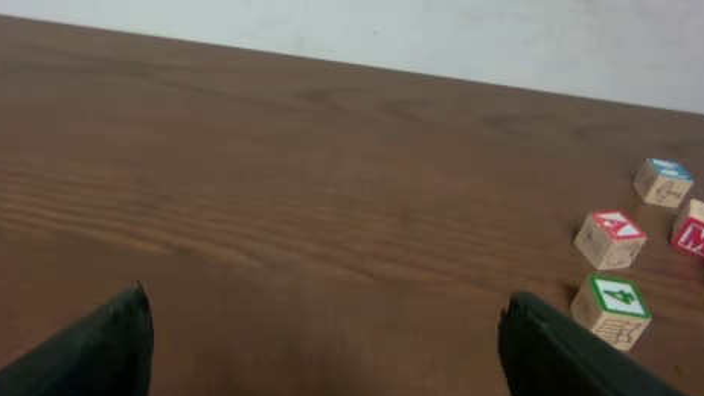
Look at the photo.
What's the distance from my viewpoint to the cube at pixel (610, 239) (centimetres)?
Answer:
34.1 cm
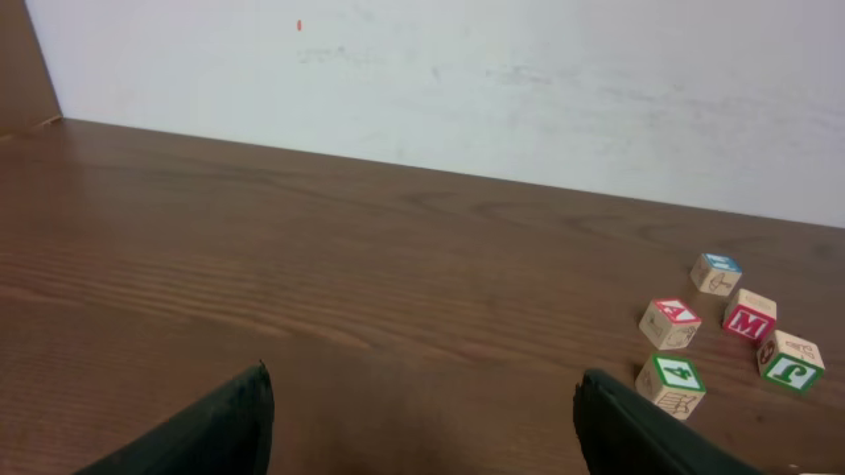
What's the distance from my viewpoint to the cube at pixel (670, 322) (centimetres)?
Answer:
34.1 cm
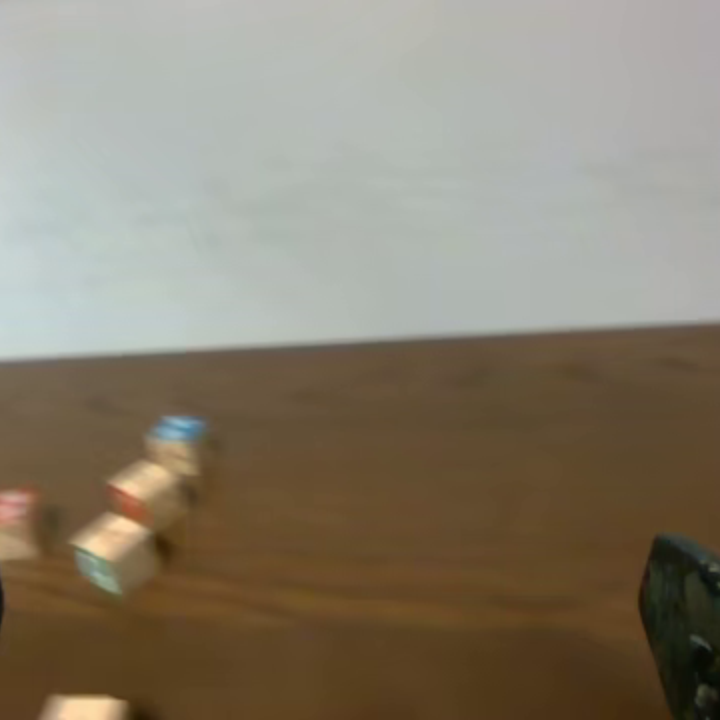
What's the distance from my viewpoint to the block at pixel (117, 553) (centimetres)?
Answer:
35.6 cm
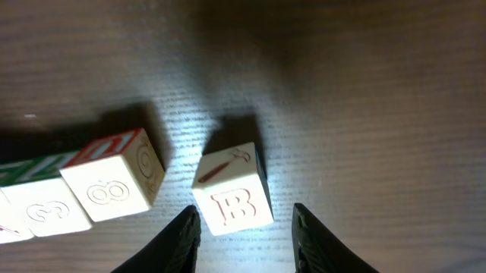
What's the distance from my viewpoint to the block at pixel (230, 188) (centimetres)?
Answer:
10.5 cm
